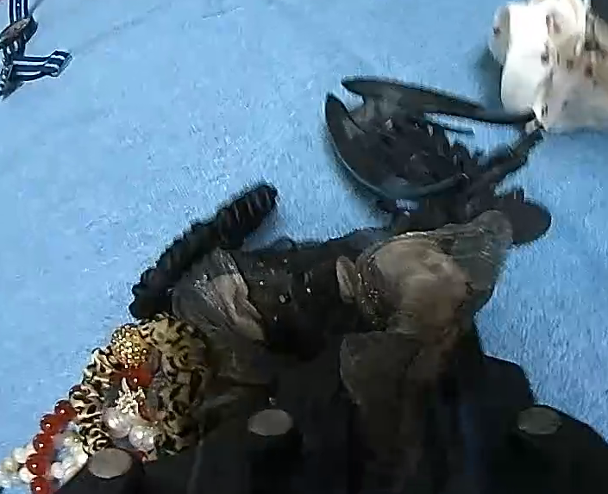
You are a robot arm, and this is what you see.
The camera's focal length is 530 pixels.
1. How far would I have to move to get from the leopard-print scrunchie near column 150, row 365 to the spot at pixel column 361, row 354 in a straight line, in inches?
3.0 in
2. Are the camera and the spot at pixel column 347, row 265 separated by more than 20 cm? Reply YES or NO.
NO
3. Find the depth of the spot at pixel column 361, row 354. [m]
0.100 m
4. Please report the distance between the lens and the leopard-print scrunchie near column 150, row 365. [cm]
14.8 cm
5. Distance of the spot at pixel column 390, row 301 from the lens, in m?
0.110 m
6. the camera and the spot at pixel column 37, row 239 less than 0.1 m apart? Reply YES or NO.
NO
